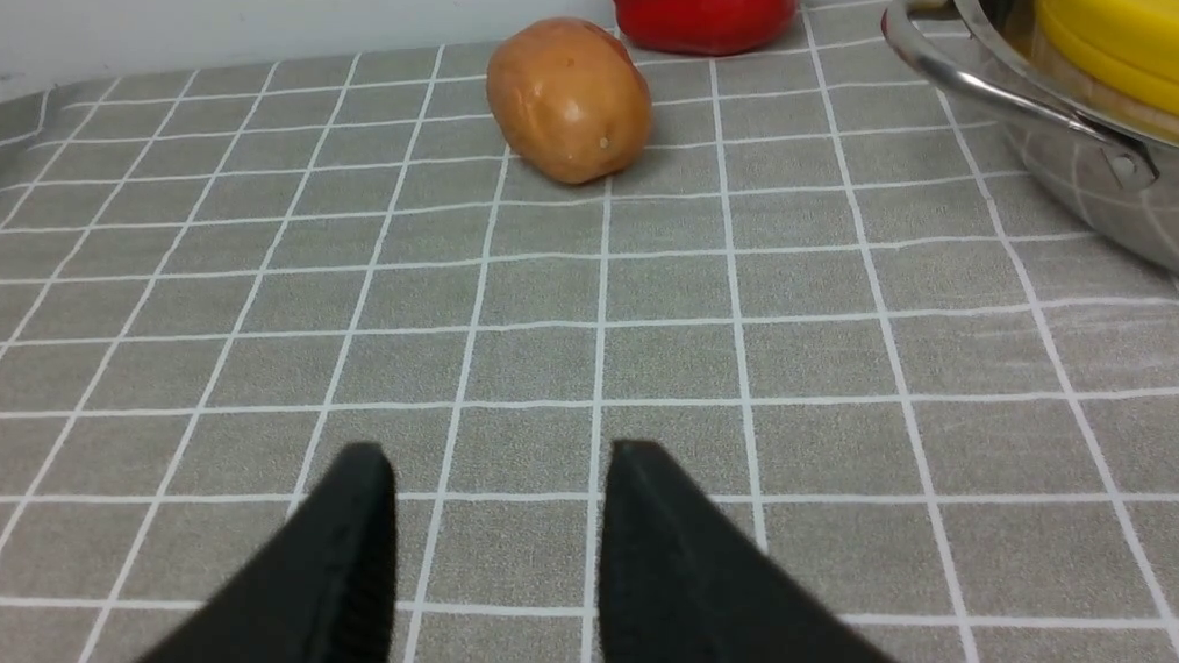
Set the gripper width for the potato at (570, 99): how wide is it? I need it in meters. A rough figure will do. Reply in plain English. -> The potato at (570, 99) has a width of 0.06 meters.
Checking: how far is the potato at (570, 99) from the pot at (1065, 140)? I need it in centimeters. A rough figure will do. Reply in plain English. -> Taking depth into account, the potato at (570, 99) and the pot at (1065, 140) are 17 centimeters apart.
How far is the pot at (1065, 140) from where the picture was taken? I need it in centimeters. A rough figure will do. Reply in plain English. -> Seen from the camera, the pot at (1065, 140) lies at a depth of 33 centimeters.
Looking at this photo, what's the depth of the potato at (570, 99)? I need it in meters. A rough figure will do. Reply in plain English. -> The estimated depth of the potato at (570, 99) from the camera is 0.41 meters.
